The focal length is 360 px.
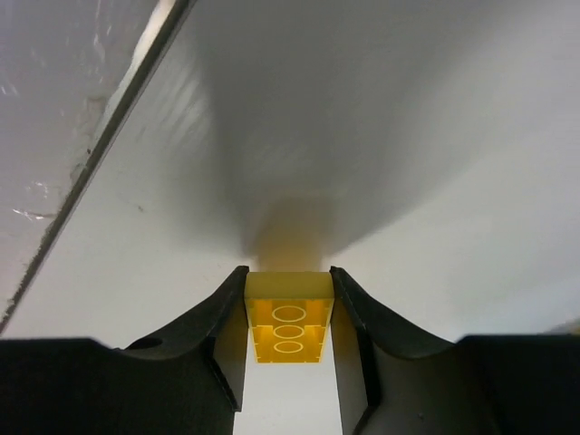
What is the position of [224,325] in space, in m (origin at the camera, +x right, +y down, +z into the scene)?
(-0.017, 0.025, 0.085)

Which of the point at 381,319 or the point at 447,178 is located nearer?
the point at 381,319

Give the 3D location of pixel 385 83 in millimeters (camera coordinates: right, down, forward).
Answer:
(24, -38, 98)

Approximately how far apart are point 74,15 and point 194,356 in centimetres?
7.6

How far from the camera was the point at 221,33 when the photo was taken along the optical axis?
0.086 metres

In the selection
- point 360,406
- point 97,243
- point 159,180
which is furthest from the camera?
point 97,243

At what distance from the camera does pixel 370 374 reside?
0.069 m

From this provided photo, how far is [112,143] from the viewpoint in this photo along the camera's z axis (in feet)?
0.353

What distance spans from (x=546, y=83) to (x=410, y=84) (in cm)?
3.9

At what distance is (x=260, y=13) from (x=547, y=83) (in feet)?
0.270

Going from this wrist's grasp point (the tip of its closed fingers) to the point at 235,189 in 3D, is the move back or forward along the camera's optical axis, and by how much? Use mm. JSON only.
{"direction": "back", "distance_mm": 24}

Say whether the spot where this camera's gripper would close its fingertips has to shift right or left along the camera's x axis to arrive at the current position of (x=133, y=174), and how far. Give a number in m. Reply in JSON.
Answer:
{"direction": "left", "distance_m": 0.051}

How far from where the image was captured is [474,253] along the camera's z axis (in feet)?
0.526

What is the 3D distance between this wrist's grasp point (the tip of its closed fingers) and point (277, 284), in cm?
2.5

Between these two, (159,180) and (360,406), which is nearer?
(360,406)

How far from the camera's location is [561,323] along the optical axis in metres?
0.222

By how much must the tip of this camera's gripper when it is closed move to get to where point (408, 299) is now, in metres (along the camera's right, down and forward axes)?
(0.062, 0.020, 0.040)

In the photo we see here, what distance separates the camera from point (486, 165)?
0.121 meters

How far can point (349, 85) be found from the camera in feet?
0.320

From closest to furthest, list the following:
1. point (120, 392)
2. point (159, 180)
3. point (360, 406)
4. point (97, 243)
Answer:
point (120, 392), point (360, 406), point (159, 180), point (97, 243)

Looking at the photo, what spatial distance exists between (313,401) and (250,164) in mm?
279

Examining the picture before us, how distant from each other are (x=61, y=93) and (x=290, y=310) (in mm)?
94

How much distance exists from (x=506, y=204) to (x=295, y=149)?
86 millimetres

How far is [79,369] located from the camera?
0.034 metres

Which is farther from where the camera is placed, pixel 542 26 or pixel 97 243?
pixel 97 243

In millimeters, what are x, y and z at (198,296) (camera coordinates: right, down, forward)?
(-49, 37, 177)

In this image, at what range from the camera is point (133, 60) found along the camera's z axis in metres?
0.085
